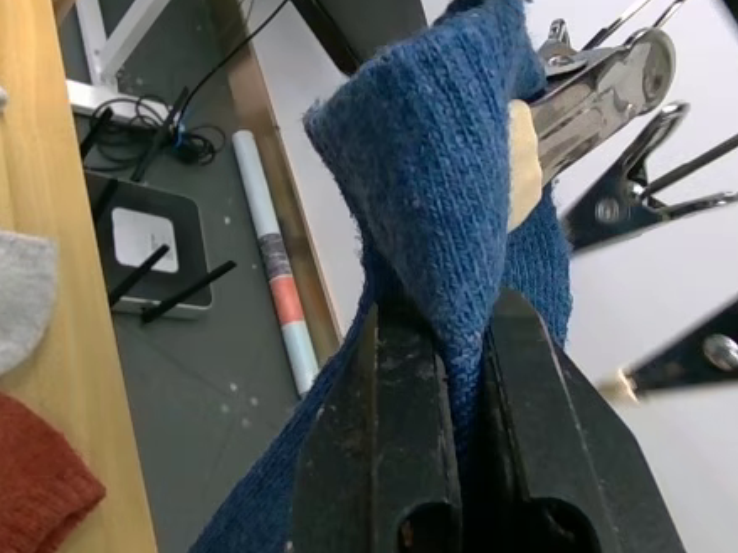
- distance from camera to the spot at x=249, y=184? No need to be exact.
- About 133 centimeters
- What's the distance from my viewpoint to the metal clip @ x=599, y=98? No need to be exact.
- About 13 centimeters
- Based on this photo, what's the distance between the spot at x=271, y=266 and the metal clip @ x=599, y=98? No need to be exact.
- About 115 centimeters
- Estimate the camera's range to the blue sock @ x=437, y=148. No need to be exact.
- About 7 centimeters
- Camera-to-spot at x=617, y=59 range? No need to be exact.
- About 13 centimeters
